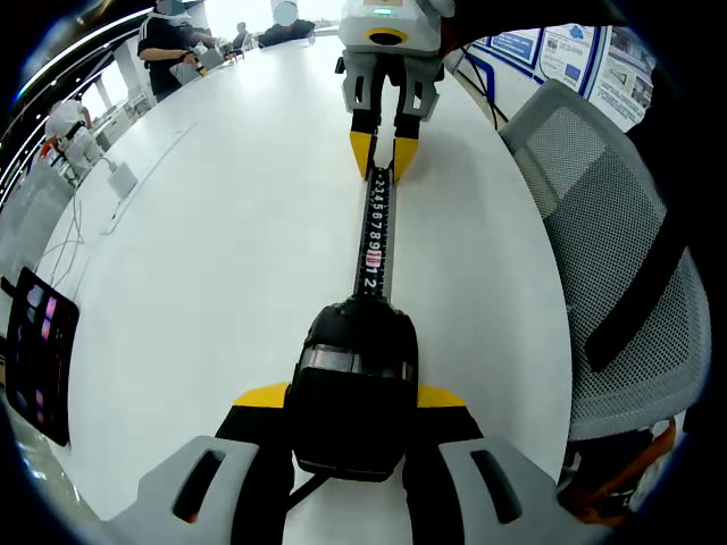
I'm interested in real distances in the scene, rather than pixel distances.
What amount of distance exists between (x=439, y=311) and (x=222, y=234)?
206 mm

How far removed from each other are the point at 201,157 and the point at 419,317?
365mm

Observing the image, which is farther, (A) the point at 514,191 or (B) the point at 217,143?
(B) the point at 217,143

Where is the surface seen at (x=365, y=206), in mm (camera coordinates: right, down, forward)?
(7, -62, 207)

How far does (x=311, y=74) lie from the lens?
1.436 feet

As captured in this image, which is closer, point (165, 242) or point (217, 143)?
point (165, 242)

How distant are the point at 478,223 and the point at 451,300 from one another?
0.302 ft

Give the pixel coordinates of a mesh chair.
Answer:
(619, 273)

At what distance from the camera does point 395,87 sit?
37.4 centimetres

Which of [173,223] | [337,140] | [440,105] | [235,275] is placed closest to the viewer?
[235,275]

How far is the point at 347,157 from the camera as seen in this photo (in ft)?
0.825

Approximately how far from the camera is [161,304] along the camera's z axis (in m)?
0.168

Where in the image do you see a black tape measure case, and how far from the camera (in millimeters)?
(354, 386), 70 millimeters

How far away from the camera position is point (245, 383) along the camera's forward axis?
143 millimetres

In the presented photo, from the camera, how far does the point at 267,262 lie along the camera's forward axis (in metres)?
0.188

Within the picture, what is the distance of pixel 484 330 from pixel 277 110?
43.8 centimetres

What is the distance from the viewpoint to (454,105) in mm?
344

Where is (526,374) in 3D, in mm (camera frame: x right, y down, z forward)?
(142, 82, 153)

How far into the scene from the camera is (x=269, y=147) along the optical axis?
0.269m
